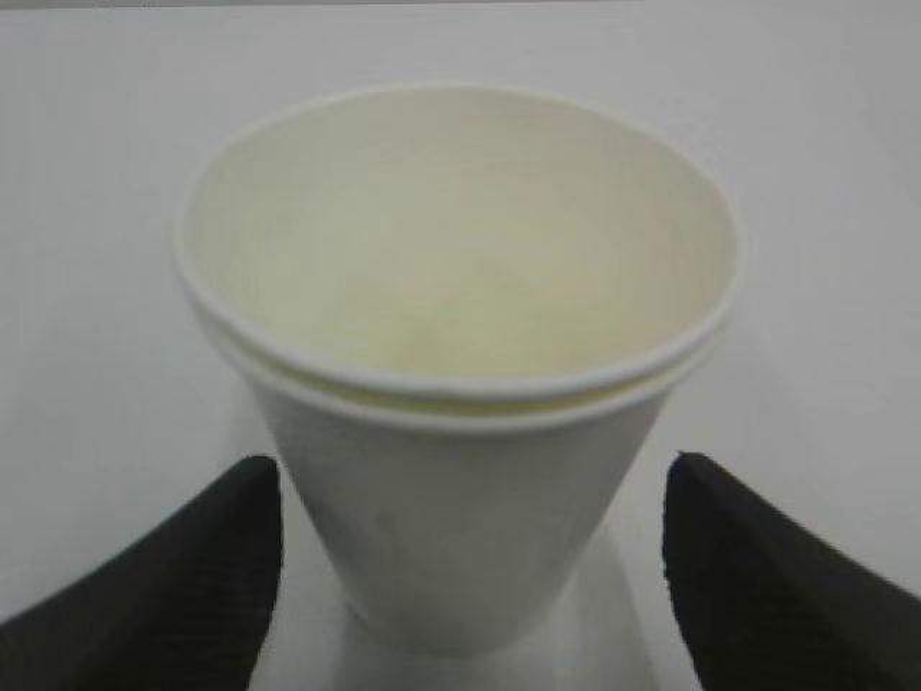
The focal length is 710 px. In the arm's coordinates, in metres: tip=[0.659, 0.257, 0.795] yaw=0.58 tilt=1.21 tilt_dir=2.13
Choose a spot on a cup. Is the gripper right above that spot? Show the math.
Cup: pixel (462, 287)
Spot straight below the gripper: (462, 616)
Gap right in the image ~ -0.003 m
Gap up in the image ~ 0.044 m
Image right, in the arm's axes = (cos(yaw), sin(yaw)) = (cos(0.58), sin(0.58)) = (0.836, 0.548)
Image up, in the arm's axes = (-sin(yaw), cos(yaw)) = (-0.548, 0.836)
Move = gap right * image right + gap up * image up = -0.003 * (0.836, 0.548) + 0.044 * (-0.548, 0.836) = (-0.027, 0.035) m
New position = tip + move = (0.659, 0.257) + (-0.027, 0.035) = (0.632, 0.292) m
Distance to move = sqrt((-0.027)**2 + 0.035**2) = 0.044 m
Lined up (within 0.02 m)? 0.044 >= 0.02, so no
